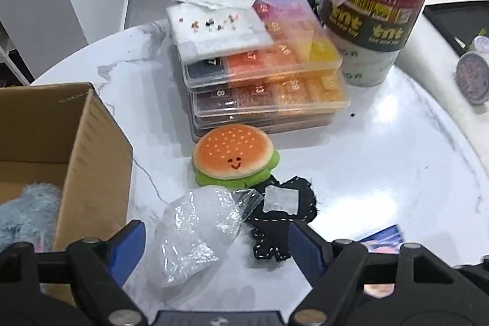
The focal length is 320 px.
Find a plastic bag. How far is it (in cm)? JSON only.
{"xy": [199, 226], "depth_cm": 17.7}
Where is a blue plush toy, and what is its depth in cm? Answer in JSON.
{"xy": [26, 218], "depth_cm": 16.9}
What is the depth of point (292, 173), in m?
0.26
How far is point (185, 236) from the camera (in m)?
0.17
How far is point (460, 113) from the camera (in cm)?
59.4
